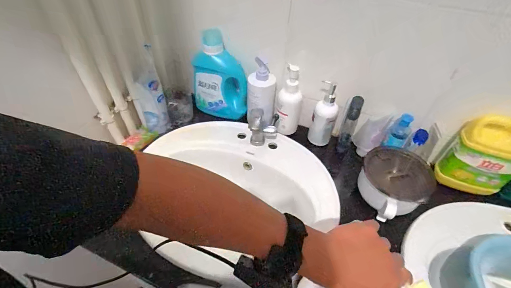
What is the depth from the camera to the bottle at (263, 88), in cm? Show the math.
Edges: (262, 60), (262, 127)
Real span across the line of sight ≈ 20.2 cm
Apparent span = 127 - 60 = 67 px
Focal length ≈ 270 px
Distance = focal length · real span / apparent span = 270 · 20.2 / 67 = 81.4 cm
